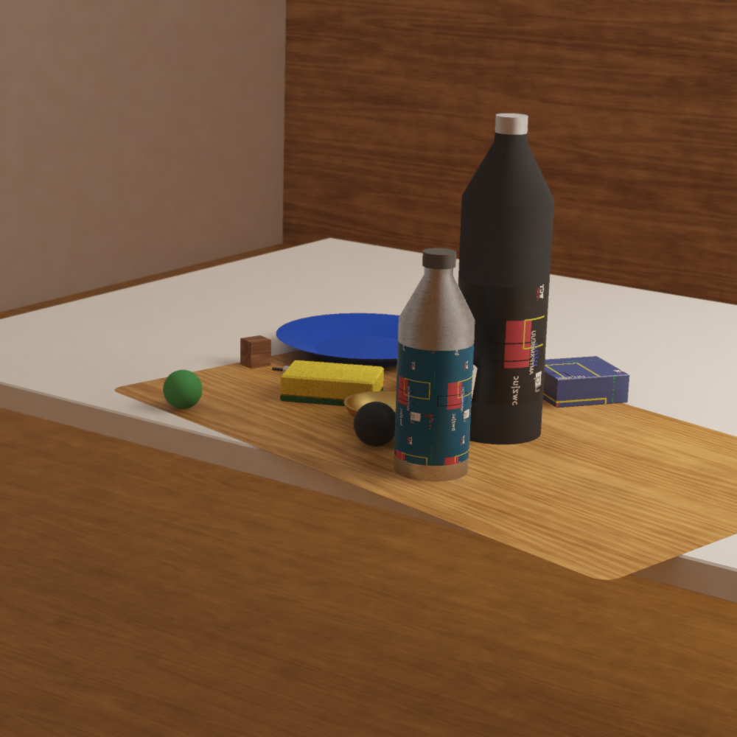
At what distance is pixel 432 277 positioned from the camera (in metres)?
1.532

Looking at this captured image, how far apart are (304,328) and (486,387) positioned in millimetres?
421

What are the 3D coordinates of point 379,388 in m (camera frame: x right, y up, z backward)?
(0.012, -0.021, -1.807)

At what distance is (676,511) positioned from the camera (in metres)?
1.503

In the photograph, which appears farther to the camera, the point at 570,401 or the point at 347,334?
the point at 347,334

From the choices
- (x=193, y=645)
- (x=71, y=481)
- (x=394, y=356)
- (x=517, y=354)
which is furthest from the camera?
(x=71, y=481)

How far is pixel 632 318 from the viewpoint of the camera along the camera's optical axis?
218.4cm

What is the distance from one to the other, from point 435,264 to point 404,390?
0.118m

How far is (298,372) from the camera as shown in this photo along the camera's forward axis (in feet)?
5.883

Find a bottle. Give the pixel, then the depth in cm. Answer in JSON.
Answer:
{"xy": [434, 376], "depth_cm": 153.3}

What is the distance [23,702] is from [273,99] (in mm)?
3399

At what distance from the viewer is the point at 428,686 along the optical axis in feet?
8.573

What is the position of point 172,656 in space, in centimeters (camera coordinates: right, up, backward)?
(-30.5, -44.7, -269.0)

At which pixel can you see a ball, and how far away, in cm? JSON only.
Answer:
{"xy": [375, 424], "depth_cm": 162.9}

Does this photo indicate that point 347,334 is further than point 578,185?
No

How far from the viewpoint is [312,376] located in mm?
1778

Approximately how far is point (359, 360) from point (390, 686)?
0.861 metres

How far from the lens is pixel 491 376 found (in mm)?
1652

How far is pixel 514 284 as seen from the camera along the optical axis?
162.7cm
